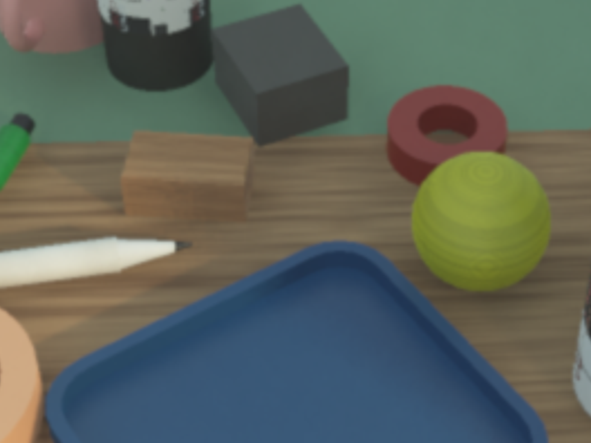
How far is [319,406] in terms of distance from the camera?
2.226 feet

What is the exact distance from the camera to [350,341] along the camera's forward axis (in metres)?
0.70

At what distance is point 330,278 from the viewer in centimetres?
73.3

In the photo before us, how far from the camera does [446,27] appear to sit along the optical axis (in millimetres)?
876

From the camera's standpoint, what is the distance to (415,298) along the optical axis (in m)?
0.71

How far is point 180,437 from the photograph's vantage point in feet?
2.19

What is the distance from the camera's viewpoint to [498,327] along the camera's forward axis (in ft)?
2.34

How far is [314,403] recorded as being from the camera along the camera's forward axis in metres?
0.68
